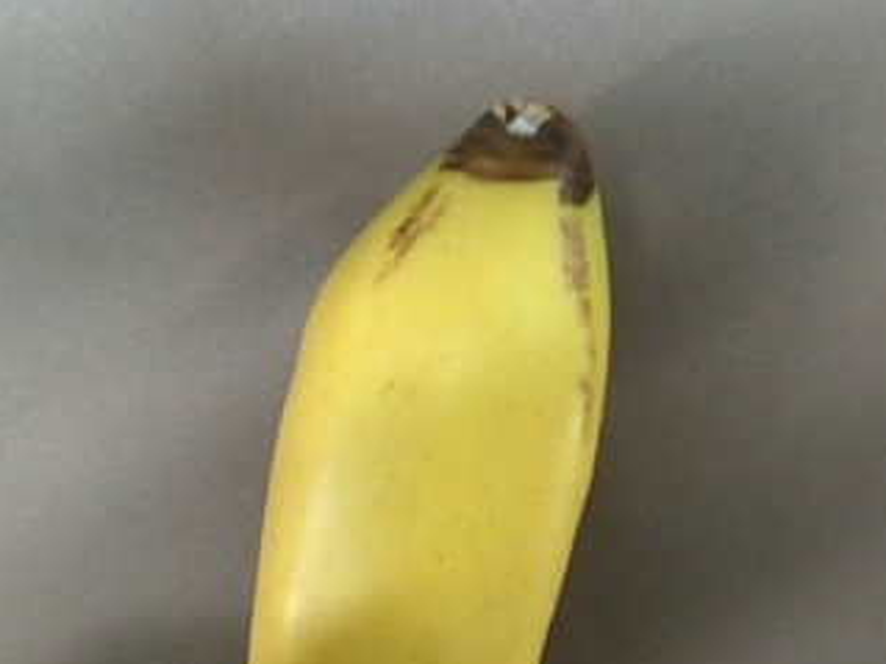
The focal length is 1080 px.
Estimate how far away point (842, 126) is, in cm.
13.4
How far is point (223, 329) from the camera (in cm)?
14.1
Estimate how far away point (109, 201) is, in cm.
13.4
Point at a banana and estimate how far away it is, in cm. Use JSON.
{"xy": [448, 387], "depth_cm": 10.6}
